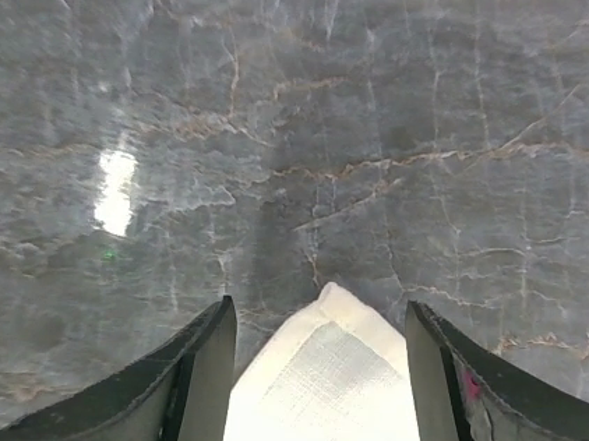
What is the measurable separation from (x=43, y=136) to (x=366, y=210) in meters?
0.097

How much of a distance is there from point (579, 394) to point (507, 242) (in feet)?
0.205

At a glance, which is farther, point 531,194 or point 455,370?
point 531,194

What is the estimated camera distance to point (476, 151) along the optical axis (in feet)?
0.543

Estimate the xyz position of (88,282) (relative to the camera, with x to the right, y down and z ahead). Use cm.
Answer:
(-6.3, 1.9, 17.1)

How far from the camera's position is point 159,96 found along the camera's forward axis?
16.2cm

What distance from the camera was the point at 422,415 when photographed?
122 millimetres

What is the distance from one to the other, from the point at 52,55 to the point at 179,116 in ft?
0.127

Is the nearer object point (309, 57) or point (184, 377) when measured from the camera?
point (184, 377)

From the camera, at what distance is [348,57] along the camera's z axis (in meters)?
0.160

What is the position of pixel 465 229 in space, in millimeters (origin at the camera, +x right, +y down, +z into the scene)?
(54, 3, 170)

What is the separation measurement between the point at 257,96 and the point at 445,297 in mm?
86

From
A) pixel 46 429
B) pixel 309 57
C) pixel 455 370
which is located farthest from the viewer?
pixel 309 57

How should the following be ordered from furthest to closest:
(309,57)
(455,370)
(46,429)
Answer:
(309,57) > (455,370) > (46,429)

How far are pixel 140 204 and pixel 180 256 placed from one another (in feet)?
0.064

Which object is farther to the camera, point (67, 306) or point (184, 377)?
point (67, 306)

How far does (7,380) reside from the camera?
177 mm

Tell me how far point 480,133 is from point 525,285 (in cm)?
5.2

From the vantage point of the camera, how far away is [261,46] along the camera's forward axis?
0.159m

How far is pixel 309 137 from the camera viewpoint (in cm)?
16.4

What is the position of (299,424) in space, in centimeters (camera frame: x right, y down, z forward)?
(0.2, 6.9, 18.1)

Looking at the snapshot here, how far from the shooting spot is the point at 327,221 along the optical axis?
6.65 inches

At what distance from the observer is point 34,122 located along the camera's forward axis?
16.2 centimetres
